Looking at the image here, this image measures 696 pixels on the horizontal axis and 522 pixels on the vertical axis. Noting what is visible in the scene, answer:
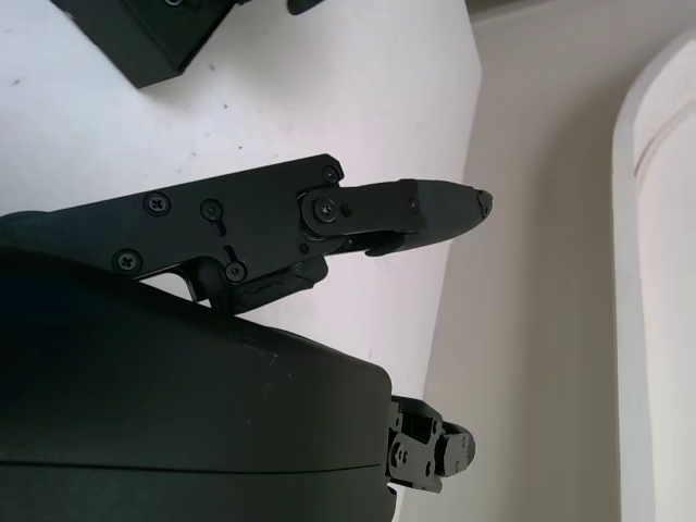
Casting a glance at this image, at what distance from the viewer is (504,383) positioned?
750 mm

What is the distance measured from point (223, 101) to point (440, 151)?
0.50 m

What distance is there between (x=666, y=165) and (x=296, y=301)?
90.7 centimetres

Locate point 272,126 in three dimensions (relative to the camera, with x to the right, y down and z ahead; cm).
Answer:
(-6.8, -10.8, 34.1)

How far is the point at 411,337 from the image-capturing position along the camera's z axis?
65.6 cm

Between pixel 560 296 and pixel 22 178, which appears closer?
pixel 22 178

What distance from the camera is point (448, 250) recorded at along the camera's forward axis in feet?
2.66

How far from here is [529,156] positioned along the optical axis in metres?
0.92

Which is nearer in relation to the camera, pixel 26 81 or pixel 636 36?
pixel 26 81

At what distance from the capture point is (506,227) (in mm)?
877

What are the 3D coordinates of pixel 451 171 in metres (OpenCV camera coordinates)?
(0.175, -0.168, 0.791)

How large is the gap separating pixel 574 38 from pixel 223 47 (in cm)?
99.6

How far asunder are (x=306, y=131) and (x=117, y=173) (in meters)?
0.19

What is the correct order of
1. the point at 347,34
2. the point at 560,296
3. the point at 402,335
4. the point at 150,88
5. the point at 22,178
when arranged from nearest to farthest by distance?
the point at 22,178 → the point at 150,88 → the point at 347,34 → the point at 402,335 → the point at 560,296

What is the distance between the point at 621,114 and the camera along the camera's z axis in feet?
2.63

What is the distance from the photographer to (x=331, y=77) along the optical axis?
417 mm

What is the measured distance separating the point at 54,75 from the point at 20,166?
0.05 m

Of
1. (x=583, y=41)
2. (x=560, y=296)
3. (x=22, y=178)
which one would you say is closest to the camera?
(x=22, y=178)

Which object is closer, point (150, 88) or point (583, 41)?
point (150, 88)

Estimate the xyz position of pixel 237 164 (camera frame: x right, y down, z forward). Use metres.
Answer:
(-0.087, -0.070, 0.309)

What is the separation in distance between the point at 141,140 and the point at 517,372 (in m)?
0.70

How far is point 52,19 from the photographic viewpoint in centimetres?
20.1

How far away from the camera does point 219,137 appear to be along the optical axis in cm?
29.3
